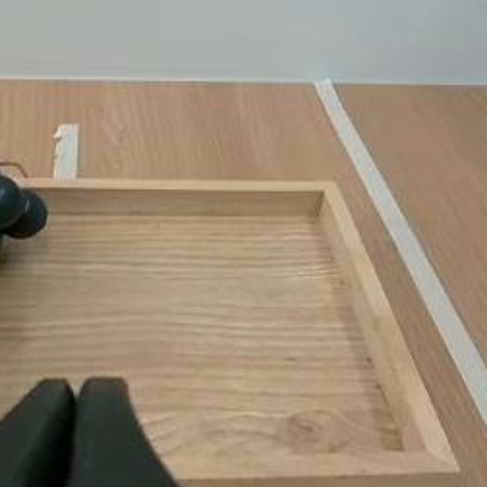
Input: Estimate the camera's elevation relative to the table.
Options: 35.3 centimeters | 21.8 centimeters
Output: 21.8 centimeters
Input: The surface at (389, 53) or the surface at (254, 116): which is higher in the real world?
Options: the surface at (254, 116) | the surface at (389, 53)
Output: the surface at (389, 53)
